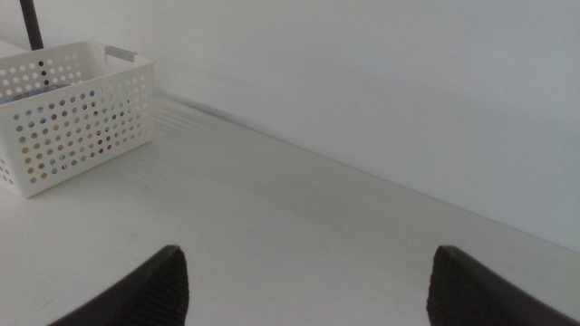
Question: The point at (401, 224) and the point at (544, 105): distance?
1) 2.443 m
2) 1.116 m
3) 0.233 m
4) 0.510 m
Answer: 3

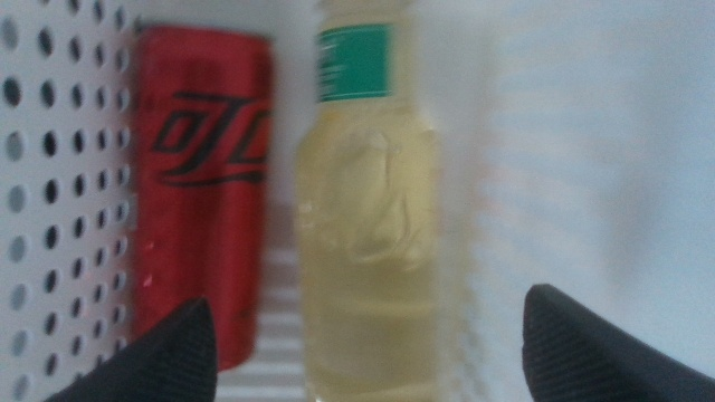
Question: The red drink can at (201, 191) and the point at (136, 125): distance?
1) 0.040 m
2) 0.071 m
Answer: 1

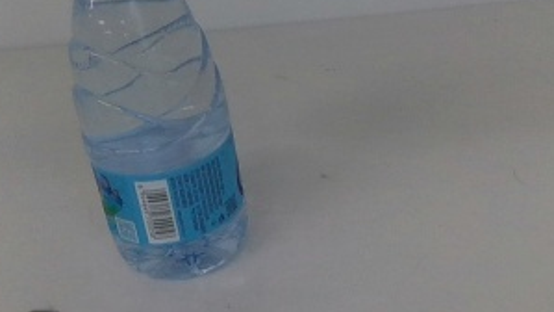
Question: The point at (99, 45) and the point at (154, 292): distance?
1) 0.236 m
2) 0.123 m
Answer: 2

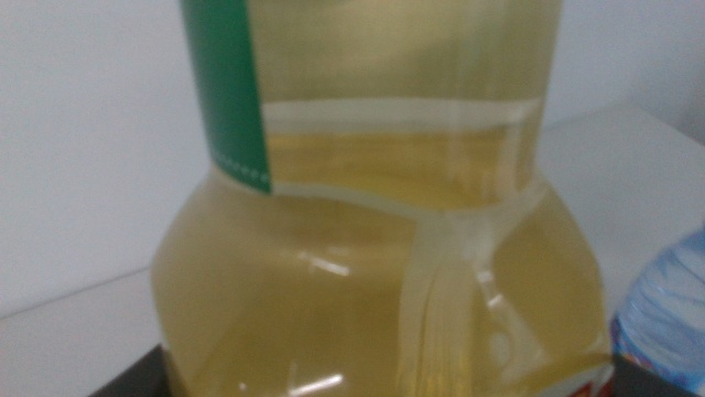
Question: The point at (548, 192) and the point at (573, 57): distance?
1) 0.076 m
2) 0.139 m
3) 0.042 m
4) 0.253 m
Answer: 2

